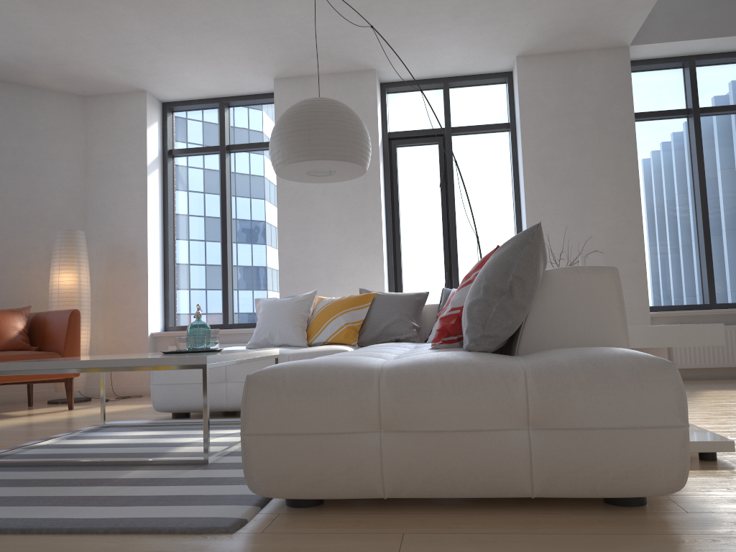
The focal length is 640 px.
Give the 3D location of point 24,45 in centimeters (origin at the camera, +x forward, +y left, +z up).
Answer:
(529, 285, 191)

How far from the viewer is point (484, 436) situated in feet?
5.78

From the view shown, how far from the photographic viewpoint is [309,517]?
1.81 m

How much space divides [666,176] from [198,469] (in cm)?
529

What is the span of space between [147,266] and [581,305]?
4.89 m

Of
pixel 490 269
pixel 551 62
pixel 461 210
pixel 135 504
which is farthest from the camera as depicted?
pixel 461 210

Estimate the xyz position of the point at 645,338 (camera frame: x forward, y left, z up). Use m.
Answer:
(2.35, -1.03, -0.23)

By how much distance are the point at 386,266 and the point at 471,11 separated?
234 centimetres

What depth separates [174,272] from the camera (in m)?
6.63

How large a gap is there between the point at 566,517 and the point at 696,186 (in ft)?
16.9

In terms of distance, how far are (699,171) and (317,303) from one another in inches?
149

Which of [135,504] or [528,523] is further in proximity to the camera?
[135,504]

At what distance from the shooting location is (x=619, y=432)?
1708 millimetres

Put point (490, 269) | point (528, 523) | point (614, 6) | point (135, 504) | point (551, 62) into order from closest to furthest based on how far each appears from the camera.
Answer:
point (528, 523) → point (135, 504) → point (490, 269) → point (614, 6) → point (551, 62)

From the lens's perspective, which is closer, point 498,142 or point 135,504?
point 135,504

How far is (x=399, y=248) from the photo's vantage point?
6292 millimetres

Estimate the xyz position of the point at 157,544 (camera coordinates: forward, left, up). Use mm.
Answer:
(1616, 535, -681)

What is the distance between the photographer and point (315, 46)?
217 inches

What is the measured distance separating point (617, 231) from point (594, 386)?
4.26m

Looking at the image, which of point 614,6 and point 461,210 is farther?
point 461,210

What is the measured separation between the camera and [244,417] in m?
1.86

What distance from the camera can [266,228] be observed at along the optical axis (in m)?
6.54

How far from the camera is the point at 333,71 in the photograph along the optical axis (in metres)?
6.05
